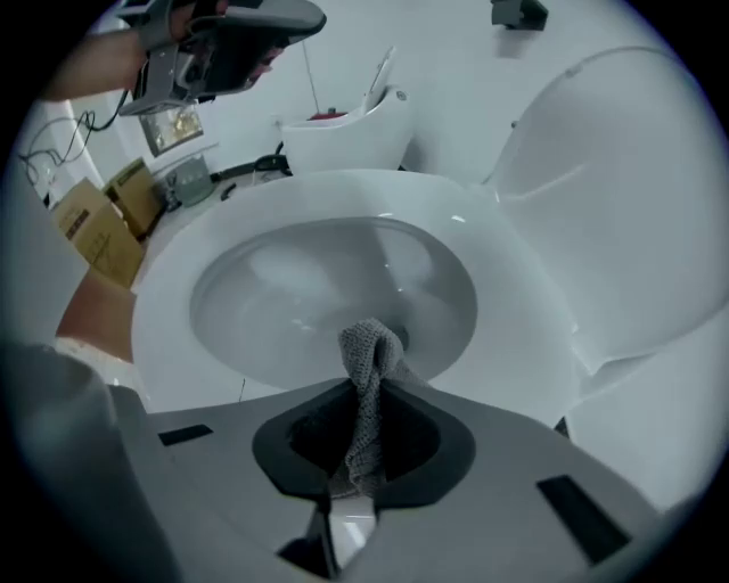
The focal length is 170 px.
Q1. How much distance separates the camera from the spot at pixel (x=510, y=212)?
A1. Maybe 8.7 inches.

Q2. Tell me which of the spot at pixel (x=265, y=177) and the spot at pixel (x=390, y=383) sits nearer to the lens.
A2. The spot at pixel (x=390, y=383), I think.

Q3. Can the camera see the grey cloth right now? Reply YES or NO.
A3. YES

